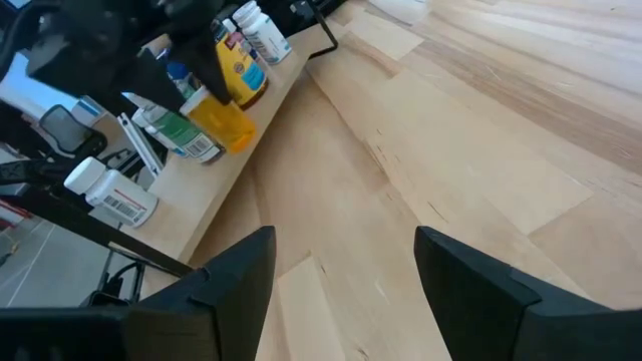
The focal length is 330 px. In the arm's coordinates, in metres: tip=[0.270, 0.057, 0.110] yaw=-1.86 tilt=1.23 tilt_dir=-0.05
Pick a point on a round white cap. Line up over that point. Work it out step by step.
Round white cap: at (90, 169)
Where the gripper would land: (461, 347)
Offset right in the image: about -0.317 m
Offset up in the image: about 0.211 m
Image right, in the arm's axes = (cos(yaw), sin(yaw)) = (cos(-1.86), sin(-1.86)) = (-0.285, -0.958)
Image up, in the arm's axes = (-sin(yaw), cos(yaw)) = (0.958, -0.285)
Move = offset right * image right + offset up * image up = -0.317 * (-0.285, -0.958) + 0.211 * (0.958, -0.285) = (0.292, 0.244) m
New position = tip + move = (0.270, 0.057) + (0.292, 0.244) = (0.562, 0.301) m
Length of the move = sqrt(0.292^2 + 0.244^2) = 0.381 m
Lined up before moving (within 0.02 m)? 0.381 >= 0.02, so no
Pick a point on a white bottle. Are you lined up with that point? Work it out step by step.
White bottle: at (112, 194)
Where the gripper would land: (461, 347)
Offset right in the image: about -0.318 m
Offset up in the image: about 0.201 m
Image right, in the arm's axes = (cos(yaw), sin(yaw)) = (cos(-1.86), sin(-1.86)) = (-0.285, -0.958)
Image up, in the arm's axes = (-sin(yaw), cos(yaw)) = (0.958, -0.285)
Move = offset right * image right + offset up * image up = -0.318 * (-0.285, -0.958) + 0.201 * (0.958, -0.285) = (0.283, 0.247) m
New position = tip + move = (0.270, 0.057) + (0.283, 0.247) = (0.553, 0.304) m
Length of the move = sqrt(0.283^2 + 0.247^2) = 0.376 m
Lined up (within 0.02 m)? 0.376 >= 0.02, so no
